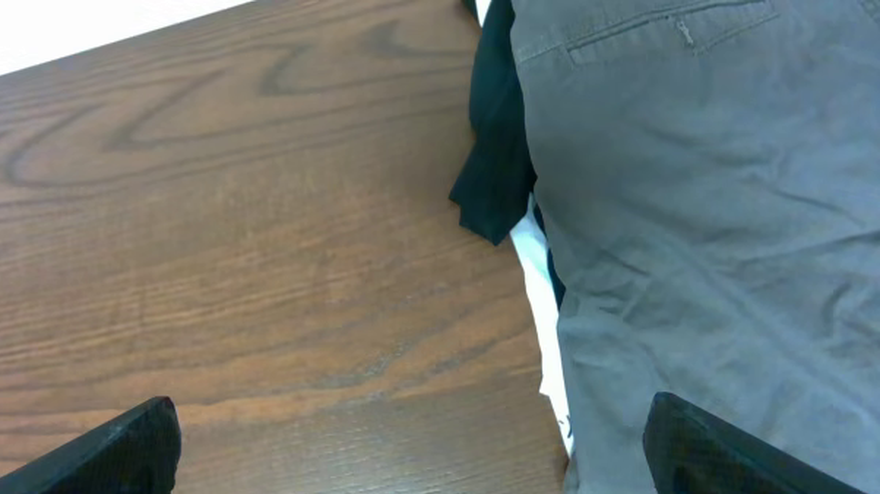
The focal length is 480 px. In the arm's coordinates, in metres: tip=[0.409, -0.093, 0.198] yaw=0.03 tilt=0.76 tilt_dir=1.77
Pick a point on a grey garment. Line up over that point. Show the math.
Grey garment: pixel (702, 101)
Where the gripper would land: (463, 422)
Gap right in the image ~ 0.143 m
Gap up in the image ~ 0.174 m
Image right, in the arm's axes = (cos(yaw), sin(yaw)) = (cos(0.03), sin(0.03)) = (1.000, 0.030)
Image up, in the arm's axes = (-sin(yaw), cos(yaw)) = (-0.030, 1.000)
Move = gap right * image right + gap up * image up = 0.143 * (1.000, 0.030) + 0.174 * (-0.030, 1.000) = (0.138, 0.178) m
Goal = tip + move = (0.409, -0.093) + (0.138, 0.178) = (0.547, 0.085) m
Distance to move = sqrt(0.138**2 + 0.178**2) = 0.225 m
Lined up before moving (within 0.02 m)? 0.225 >= 0.02, so no
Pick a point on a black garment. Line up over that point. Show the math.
Black garment: pixel (494, 181)
Where the gripper would land: (463, 422)
Gap right in the image ~ 0.025 m
Gap up in the image ~ 0.149 m
Image right, in the arm's axes = (cos(yaw), sin(yaw)) = (cos(0.03), sin(0.03)) = (1.000, 0.030)
Image up, in the arm's axes = (-sin(yaw), cos(yaw)) = (-0.030, 1.000)
Move = gap right * image right + gap up * image up = 0.025 * (1.000, 0.030) + 0.149 * (-0.030, 1.000) = (0.021, 0.150) m
Goal = tip + move = (0.409, -0.093) + (0.021, 0.150) = (0.430, 0.057) m
Distance to move = sqrt(0.021**2 + 0.150**2) = 0.151 m
Lined up before moving (within 0.02 m)? 0.151 >= 0.02, so no
